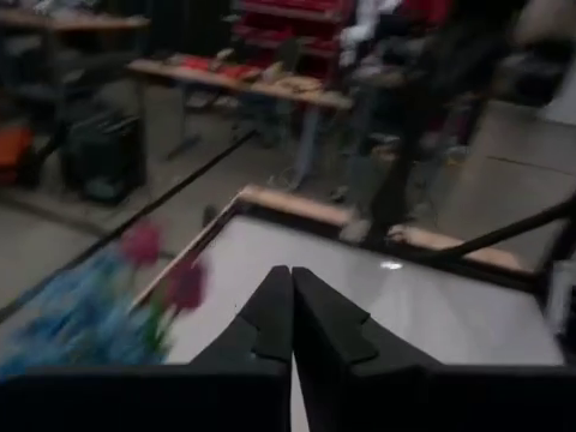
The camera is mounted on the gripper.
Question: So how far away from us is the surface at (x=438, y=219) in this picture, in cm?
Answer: 309.9 centimetres

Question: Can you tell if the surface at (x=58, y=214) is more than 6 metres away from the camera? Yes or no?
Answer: no

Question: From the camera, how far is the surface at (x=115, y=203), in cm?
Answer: 266.0 centimetres

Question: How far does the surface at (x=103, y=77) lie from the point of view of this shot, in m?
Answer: 3.823 metres

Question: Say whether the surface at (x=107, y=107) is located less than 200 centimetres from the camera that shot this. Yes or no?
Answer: no

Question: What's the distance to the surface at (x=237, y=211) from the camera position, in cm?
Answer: 103.8 centimetres

